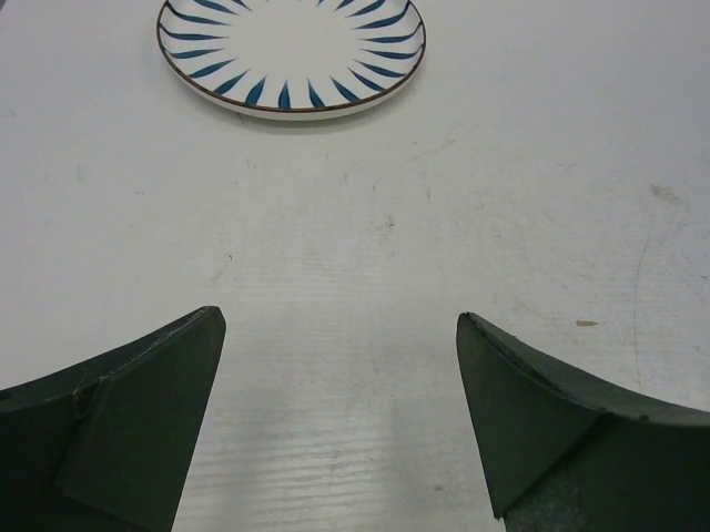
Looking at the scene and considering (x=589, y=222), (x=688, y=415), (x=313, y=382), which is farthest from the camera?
(x=589, y=222)

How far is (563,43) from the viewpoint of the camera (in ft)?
1.247

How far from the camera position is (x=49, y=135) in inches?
11.09

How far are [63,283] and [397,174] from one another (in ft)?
0.669

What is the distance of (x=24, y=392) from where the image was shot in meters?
0.076

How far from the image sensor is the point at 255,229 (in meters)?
0.256

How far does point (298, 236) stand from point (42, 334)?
0.457 ft

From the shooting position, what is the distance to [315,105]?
11.92 inches

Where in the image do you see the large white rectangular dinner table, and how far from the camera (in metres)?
(367, 278), 0.245 metres

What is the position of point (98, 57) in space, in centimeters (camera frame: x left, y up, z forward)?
(19.2, 16.1, 32.5)

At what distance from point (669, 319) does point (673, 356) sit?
0.023 meters

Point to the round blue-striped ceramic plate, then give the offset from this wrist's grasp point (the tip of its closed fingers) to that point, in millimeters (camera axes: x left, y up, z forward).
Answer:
[290,49], offset (44, 191, 191)

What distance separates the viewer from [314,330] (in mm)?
226

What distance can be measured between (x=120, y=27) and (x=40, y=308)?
250 millimetres

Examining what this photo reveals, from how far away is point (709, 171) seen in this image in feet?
1.015

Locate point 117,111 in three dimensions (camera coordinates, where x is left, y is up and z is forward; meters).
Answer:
(0.162, 0.110, 0.297)

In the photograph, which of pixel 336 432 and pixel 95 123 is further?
pixel 95 123

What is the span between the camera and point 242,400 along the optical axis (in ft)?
0.676

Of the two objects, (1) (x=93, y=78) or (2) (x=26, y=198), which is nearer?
(2) (x=26, y=198)
